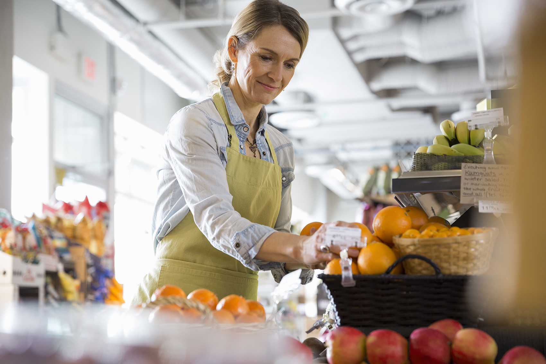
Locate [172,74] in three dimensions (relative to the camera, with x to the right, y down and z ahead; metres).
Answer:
(-1.05, -1.12, 5.85)

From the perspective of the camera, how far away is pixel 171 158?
1.73 m

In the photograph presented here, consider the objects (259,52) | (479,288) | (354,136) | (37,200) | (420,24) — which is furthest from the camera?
(354,136)

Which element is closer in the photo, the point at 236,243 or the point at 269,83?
the point at 236,243

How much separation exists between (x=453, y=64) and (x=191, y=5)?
3.84 m

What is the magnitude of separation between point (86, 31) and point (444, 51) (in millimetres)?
3979

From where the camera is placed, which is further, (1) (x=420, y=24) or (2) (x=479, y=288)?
(1) (x=420, y=24)

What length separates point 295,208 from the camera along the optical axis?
1314 cm

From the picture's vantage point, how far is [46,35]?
17.4 ft

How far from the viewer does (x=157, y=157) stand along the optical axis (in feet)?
26.8

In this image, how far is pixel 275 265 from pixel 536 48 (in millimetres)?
1084

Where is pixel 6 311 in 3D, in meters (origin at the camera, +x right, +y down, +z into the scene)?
(-0.41, 0.20, 0.87)

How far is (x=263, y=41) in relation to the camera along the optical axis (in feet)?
5.71

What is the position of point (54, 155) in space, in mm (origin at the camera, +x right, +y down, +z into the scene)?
(-2144, -255, 5508)

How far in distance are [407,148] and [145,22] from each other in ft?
22.6

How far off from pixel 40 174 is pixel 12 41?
1.31 metres

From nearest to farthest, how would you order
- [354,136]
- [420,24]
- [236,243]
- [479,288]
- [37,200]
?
[479,288], [236,243], [37,200], [420,24], [354,136]

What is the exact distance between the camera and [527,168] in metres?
0.64

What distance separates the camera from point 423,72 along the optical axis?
24.5 ft

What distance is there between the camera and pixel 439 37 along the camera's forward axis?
6.09 m

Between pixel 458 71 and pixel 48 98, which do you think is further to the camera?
pixel 458 71

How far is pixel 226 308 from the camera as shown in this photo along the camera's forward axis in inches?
44.4

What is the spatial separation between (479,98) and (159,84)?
4.64m
